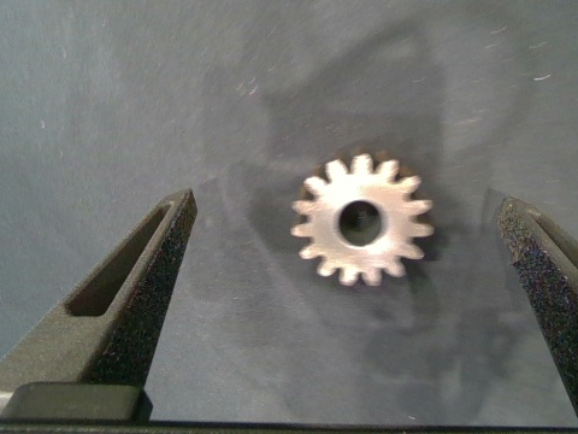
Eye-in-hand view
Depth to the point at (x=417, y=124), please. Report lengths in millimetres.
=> 135
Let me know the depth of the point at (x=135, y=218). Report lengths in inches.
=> 6.2
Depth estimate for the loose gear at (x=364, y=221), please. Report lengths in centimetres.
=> 13.1
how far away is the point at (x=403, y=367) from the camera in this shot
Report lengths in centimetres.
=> 16.3
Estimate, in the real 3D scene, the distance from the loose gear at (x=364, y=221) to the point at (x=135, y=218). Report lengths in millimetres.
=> 89
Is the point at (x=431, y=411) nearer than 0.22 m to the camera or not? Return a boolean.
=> true
